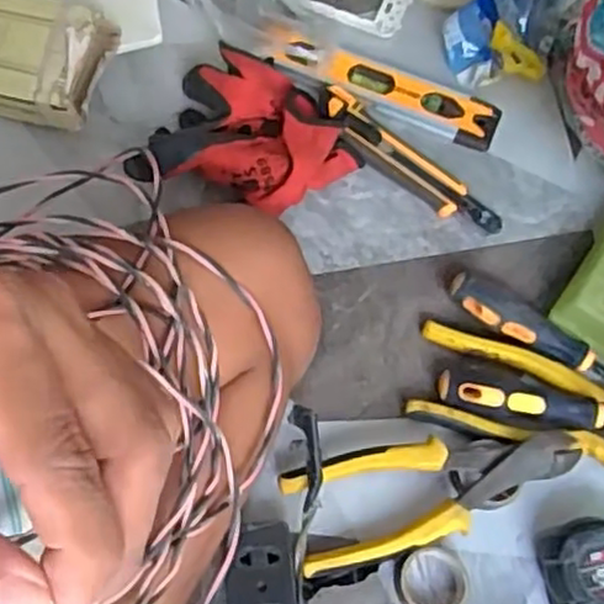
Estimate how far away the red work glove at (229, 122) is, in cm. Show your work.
Edge pixels: (186, 72), (343, 177)
True span across the line of sight ≈ 15.0 cm
Apparent span = √((343 - 186)² + (177 - 72)²) = 189 px
Focal length ≈ 780 px
Depth = focal length · true span / apparent span = 780 · 15.0 / 189 = 61.9 cm
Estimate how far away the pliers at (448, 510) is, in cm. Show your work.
Edge pixels: (310, 539), (567, 473)
True span across the line of sight ≈ 17.7 cm
Apparent span = √((567 - 310)² + (539 - 473)²) = 265 px
Depth = focal length · true span / apparent span = 780 · 17.7 / 265 = 52.1 cm
